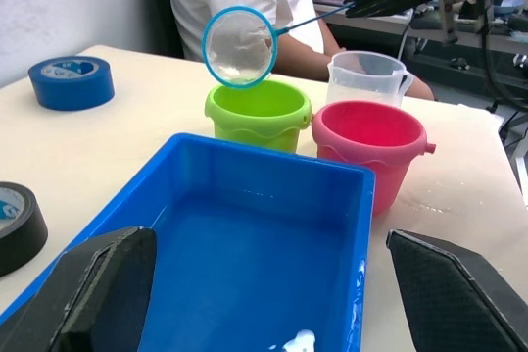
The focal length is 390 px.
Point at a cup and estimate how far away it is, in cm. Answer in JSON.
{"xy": [367, 77], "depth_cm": 44.9}
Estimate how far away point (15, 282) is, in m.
0.310
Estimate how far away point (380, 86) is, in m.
0.459
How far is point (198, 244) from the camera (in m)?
0.343
